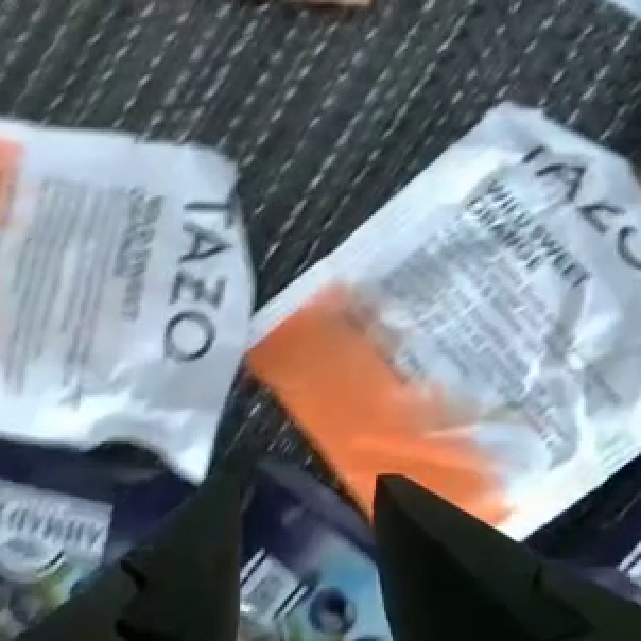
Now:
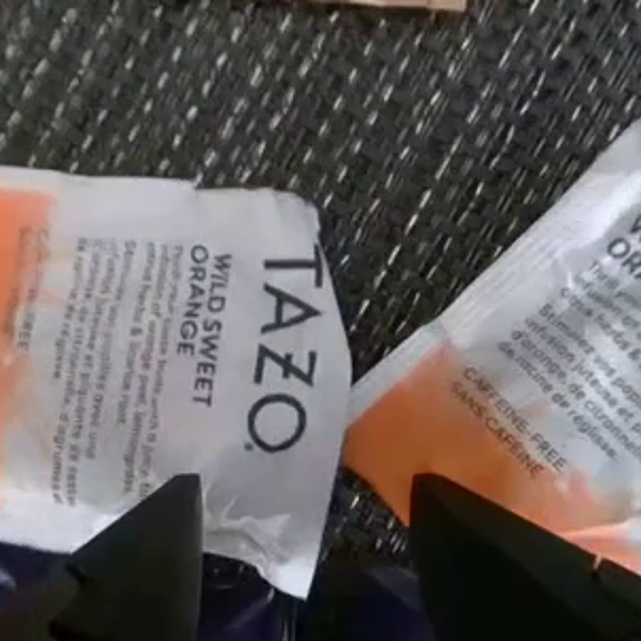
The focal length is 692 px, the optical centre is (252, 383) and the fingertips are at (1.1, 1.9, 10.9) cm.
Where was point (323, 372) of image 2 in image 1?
[229, 295]
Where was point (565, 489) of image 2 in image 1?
[427, 397]
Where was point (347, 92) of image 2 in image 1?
[270, 70]
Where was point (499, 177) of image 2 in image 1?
[391, 146]
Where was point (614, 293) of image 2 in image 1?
[472, 242]
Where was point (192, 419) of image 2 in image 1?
[120, 330]
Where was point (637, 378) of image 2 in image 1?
[488, 311]
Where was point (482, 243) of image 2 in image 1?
[374, 199]
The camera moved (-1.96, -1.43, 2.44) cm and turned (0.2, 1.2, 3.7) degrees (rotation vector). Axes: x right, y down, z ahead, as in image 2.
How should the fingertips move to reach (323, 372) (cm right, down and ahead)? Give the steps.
Match in image 1: (229, 295)
Lens distortion: small
Without the rotation = (229, 295) rotated by (-0.2, -1.2, -3.7) degrees = (209, 300)
Shift in x = 209 - 323 = -114 px
Pixels from centre = 209 - 252 = -43 px
Depth = (focal length * move right - pixels from centre * move ahead) / shift = (692 * (-1.96) - (-43) * 2.44) / (-114) = (-1356.32 - (-104.92)) / (-114) = -1251.4 / (-114) = 11.0 cm
Right of the camera = (x - centre x) * depth / focal length = (323 - 252) * 11.0 / 692 = 1.1 cm
Down from the camera = (y - centre y) * depth / focal length = (372 - 383) * 11.0 / 692 = -0.2 cm
From the fingertips = (right, down, depth) - fingertips = (1.1, -0.2, 11.0) - (1.1, 1.9, 10.9) = (0.0, -2.1, 0.1) cm
Is that point where the fingertips would close? no
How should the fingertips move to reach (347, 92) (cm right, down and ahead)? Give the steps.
Match in image 1: (270, 70)
Lens distortion: small
Without the rotation = (270, 70) rotated by (-0.2, -1.2, -3.7) degrees = (235, 73)
Shift in x = 235 - 347 = -112 px
Pixels from centre = 235 - 252 = -17 px
Depth = (focal length * move right - pixels from centre * move ahead) / shift = (692 * (-1.96) - (-17) * 2.44) / (-112) = (-1356.32 - (-41.48)) / (-112) = -1314.84 / (-112) = 11.7 cm
Right of the camera = (x - centre x) * depth / focal length = (347 - 252) * 11.7 / 692 = 1.6 cm
Down from the camera = (y - centre y) * depth / focal length = (92 - 383) * 11.7 / 692 = -4.9 cm
From the fingertips = (right, down, depth) - fingertips = (1.6, -4.9, 11.7) - (1.1, 1.9, 10.9) = (0.5, -6.8, 0.8) cm
Is that point where the fingertips would close? no
